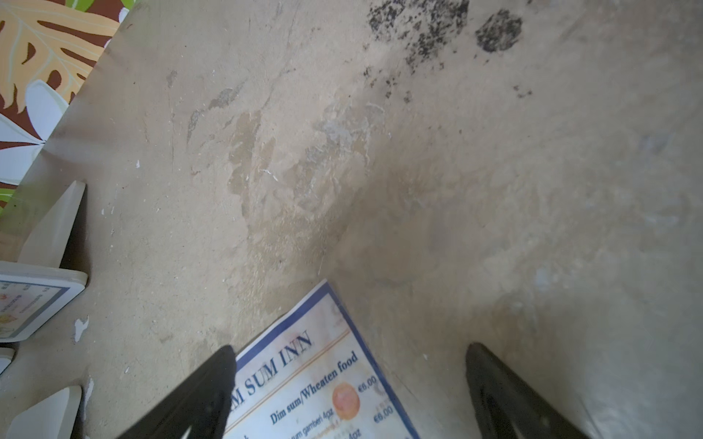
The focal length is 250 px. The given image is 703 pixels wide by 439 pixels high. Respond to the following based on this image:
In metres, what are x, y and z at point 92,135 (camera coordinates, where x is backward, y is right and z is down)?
(-0.309, -0.324, -0.098)

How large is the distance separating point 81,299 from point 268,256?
10.00 inches

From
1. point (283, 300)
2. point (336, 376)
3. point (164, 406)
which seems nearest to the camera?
point (164, 406)

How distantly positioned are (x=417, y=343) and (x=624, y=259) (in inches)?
3.09

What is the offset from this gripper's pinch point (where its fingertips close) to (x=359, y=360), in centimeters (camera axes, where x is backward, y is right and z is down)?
(-2.2, 0.4, 1.2)

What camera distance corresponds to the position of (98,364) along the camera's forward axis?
22.1cm

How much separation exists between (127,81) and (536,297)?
424 mm

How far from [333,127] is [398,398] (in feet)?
0.437

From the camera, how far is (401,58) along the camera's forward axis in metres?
0.133

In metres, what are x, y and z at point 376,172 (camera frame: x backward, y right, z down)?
(-0.129, 0.014, -0.023)

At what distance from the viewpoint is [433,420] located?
0.102 m

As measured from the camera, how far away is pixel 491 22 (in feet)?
0.378

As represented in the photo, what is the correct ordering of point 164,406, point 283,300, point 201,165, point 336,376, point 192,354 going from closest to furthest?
point 164,406
point 336,376
point 283,300
point 192,354
point 201,165

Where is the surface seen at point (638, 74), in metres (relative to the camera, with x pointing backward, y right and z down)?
(-0.090, 0.105, -0.049)

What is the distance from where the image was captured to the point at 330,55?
15.6 centimetres

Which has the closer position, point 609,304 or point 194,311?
point 609,304

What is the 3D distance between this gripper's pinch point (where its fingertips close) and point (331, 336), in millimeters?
32

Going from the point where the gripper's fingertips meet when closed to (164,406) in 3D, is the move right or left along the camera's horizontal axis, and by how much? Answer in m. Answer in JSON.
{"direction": "left", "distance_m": 0.050}

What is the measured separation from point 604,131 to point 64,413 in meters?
0.404

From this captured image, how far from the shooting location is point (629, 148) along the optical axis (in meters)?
0.088

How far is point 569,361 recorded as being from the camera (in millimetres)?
86

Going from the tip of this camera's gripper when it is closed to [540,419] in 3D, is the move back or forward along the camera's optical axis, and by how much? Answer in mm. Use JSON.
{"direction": "back", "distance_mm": 33}

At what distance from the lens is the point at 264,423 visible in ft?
0.438

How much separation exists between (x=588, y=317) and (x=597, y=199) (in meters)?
0.040

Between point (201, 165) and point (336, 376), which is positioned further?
point (201, 165)

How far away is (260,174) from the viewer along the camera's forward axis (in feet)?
0.548

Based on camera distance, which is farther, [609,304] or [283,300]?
[283,300]
